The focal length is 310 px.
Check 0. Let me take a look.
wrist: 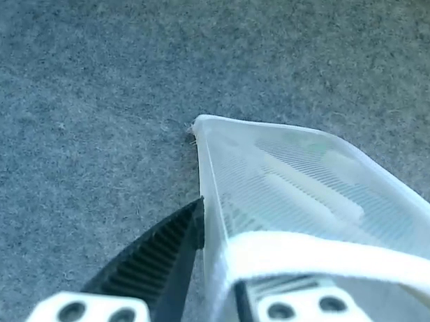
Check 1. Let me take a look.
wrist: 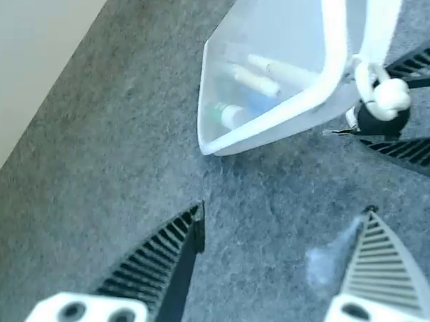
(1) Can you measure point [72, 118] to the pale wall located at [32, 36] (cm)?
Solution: The 3D distance between point [72, 118] and the pale wall located at [32, 36] comes to 10.9 cm.
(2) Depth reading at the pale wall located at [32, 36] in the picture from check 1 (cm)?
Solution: From where the picture was taken, the pale wall located at [32, 36] in the picture from check 1 is about 39.5 cm away.
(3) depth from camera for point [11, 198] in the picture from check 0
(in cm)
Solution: Relative to the camera, point [11, 198] in the picture from check 0 sits at a depth of 28.3 cm.
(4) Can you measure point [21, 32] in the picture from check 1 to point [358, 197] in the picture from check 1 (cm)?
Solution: A string stretched from point [21, 32] in the picture from check 1 to point [358, 197] in the picture from check 1 would measure 41.6 cm.
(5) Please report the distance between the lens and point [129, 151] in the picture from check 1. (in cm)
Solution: Point [129, 151] in the picture from check 1 lies at roughly 37.4 cm from the camera.
